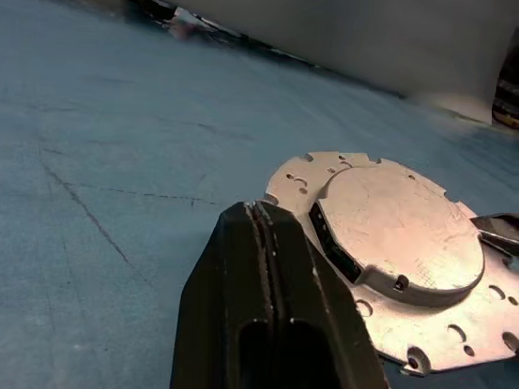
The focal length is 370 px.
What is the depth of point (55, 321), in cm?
10.7
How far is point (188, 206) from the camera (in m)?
0.178
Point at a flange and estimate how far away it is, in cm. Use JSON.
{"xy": [436, 292], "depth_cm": 9.0}
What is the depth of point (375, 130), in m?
0.444
